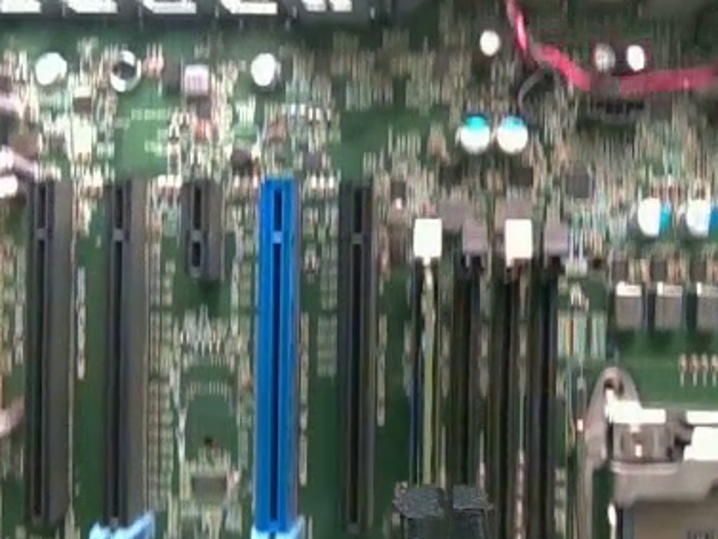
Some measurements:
In camera coordinates, the point at 256,437 has a depth of 8.1 inches.
The actual distance between the point at 315,149 and the point at 640,322 is close to 3.8 inches.
In this image, the depth of the point at 58,393 is roughly 8.0 inches.
From the viewpoint of this photo, the point at 315,149 is 7.9 inches away.
The camera is separated from the point at 640,322 by 7.5 inches.
The camera's distance to the point at 86,240 comes out to 8.1 inches.
The straight-line distance between the point at 256,437 and the point at 576,58 is 5.2 inches.
